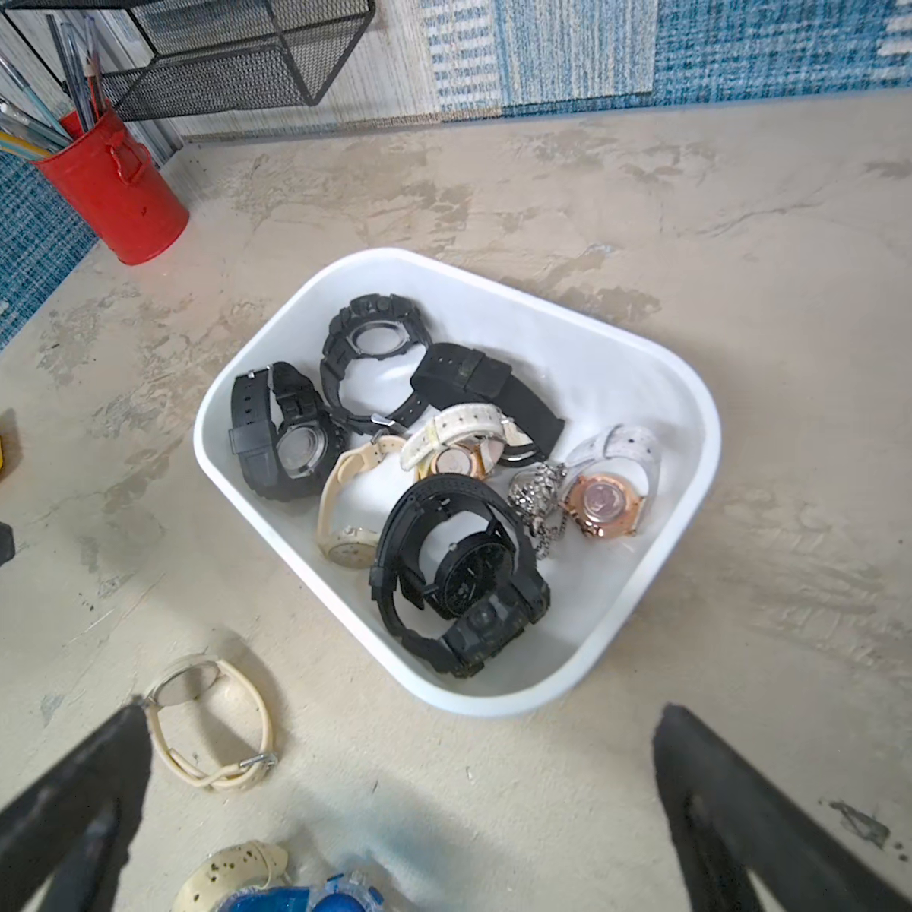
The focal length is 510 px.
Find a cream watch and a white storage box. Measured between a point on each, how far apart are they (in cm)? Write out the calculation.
Cream watch: pixel (348, 546), depth: about 27.2 cm
White storage box: pixel (602, 375), depth: about 24.9 cm
Difference in the image plane: about 15.0 cm
Depth difference = 27.2 - 24.9 = 2.3 cm
Straight-line distance = sqrt(difference in the image plane^2 + depth difference^2) = sqrt(15.0^2 + 2.3^2) = 15.2 cm
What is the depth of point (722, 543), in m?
0.234
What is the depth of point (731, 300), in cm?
29.5
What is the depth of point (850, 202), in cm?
30.1
